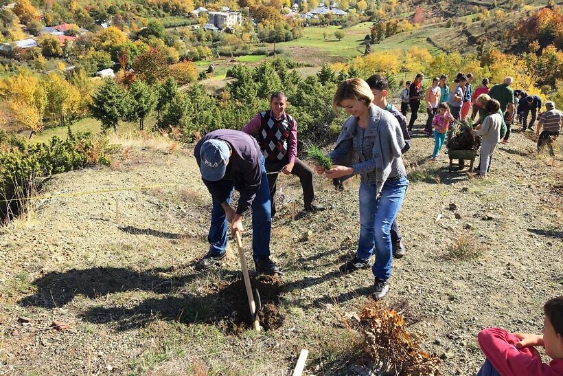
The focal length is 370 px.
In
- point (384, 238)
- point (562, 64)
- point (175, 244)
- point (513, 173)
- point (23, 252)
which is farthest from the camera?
point (562, 64)

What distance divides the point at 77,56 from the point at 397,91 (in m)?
76.6

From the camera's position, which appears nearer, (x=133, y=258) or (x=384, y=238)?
(x=384, y=238)

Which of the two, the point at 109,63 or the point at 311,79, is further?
the point at 109,63

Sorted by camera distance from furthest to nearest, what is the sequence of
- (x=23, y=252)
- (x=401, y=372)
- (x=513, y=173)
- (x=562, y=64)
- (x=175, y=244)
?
(x=562, y=64) → (x=513, y=173) → (x=175, y=244) → (x=23, y=252) → (x=401, y=372)

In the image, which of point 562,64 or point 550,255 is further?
point 562,64

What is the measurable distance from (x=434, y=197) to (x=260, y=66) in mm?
25920

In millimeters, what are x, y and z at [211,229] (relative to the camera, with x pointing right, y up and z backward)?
(-873, -511, -4594)

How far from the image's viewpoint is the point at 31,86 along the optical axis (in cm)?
3878

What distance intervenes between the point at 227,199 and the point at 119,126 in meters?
26.4

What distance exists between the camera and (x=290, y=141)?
5.32m

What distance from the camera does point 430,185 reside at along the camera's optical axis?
7.11 metres

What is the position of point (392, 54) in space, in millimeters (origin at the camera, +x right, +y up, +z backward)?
(13656, 16404, -45594)

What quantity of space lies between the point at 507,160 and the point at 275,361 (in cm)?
788

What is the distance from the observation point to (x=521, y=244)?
497cm

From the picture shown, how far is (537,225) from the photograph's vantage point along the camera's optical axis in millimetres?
5574

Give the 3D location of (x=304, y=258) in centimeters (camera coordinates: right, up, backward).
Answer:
(30, -92, -488)

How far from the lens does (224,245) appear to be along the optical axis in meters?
4.66

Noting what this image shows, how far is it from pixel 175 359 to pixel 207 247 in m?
2.27

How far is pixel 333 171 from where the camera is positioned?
3.46 metres

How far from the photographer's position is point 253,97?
26422mm

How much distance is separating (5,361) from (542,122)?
37.5 ft

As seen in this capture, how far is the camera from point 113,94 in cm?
2397
